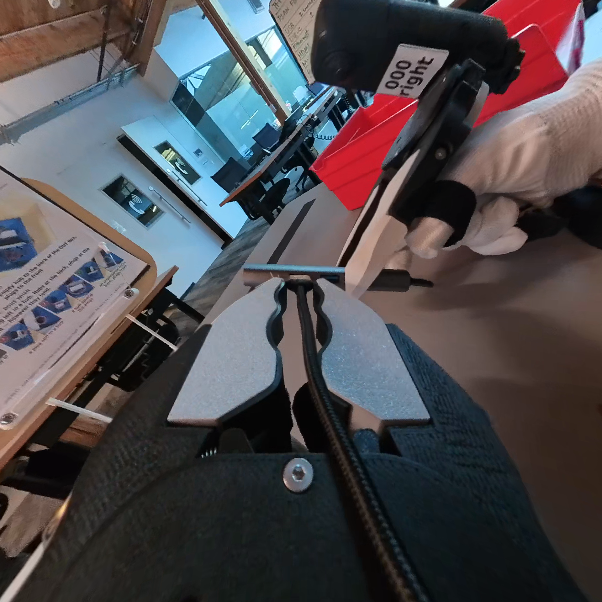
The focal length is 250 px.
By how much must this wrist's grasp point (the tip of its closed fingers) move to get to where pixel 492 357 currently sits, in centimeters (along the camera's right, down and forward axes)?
(12.4, 4.6, 1.9)

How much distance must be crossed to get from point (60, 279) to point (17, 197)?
129 mm

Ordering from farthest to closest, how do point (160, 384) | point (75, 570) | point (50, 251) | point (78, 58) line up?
point (78, 58), point (50, 251), point (160, 384), point (75, 570)

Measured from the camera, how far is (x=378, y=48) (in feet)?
0.485

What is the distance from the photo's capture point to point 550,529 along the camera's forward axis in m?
0.107

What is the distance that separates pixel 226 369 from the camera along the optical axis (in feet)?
0.252

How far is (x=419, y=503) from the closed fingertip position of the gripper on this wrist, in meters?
0.111

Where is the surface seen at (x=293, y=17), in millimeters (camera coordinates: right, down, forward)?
(-31, -1195, 1063)

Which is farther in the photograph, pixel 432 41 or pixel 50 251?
pixel 50 251

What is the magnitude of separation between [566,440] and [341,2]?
0.820 ft

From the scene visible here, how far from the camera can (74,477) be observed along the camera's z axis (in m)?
1.479

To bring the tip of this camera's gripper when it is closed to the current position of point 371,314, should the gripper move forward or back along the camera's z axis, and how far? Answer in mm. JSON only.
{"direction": "back", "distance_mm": 44}

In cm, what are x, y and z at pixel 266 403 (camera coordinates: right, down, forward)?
(-0.9, 2.8, 6.8)

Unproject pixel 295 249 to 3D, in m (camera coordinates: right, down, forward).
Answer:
(-0.011, -0.105, 0.517)

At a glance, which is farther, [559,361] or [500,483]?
[559,361]

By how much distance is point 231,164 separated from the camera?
9.748 feet

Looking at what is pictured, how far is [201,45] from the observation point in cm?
466.4

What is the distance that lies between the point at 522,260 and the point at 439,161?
0.125m

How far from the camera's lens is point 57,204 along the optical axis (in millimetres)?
375

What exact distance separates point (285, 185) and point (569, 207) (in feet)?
9.849

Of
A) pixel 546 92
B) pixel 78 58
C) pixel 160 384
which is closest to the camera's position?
pixel 160 384

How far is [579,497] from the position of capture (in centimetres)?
10.8

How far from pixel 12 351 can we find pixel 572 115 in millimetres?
558

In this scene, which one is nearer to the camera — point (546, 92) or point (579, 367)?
point (579, 367)

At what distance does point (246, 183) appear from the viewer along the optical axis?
88.37 inches

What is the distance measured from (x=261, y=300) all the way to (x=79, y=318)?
385mm

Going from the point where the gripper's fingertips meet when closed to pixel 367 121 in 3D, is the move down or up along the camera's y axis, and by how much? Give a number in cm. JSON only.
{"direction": "up", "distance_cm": 34.3}
